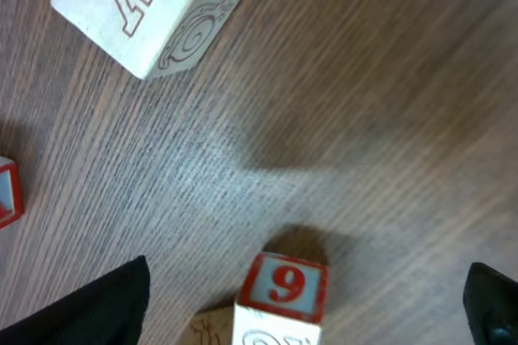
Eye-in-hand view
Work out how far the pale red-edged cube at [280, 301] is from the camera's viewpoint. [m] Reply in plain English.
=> The camera is 0.116 m from the pale red-edged cube at [280, 301].
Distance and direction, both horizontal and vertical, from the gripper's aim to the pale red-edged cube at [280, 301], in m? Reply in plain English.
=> 0.009 m to the left and 0.023 m down.
